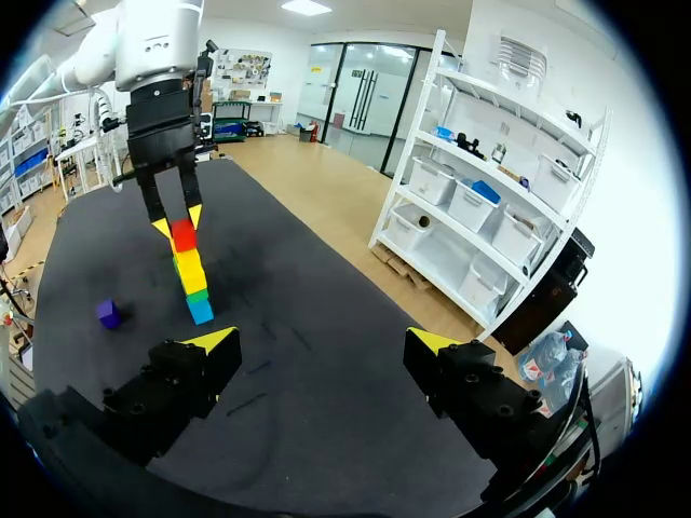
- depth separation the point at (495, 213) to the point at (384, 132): 186 cm
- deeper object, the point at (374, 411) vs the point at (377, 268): the point at (377, 268)
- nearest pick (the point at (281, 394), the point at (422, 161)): the point at (281, 394)
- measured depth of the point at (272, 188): 225 cm
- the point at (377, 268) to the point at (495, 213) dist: 96 cm
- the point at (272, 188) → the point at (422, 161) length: 153 cm
